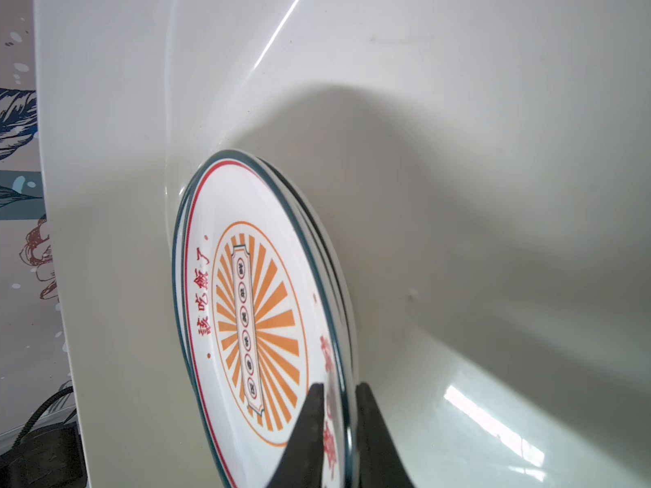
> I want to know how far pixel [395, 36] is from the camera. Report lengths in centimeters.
approx. 9.4 cm
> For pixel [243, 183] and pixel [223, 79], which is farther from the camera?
pixel [223, 79]
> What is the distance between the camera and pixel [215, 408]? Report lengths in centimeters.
approx. 19.8 cm
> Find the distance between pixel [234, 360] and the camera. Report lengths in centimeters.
approx. 18.3 cm
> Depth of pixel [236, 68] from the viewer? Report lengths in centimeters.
approx. 15.9 cm
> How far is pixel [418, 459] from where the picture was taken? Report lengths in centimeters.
approx. 11.9 cm
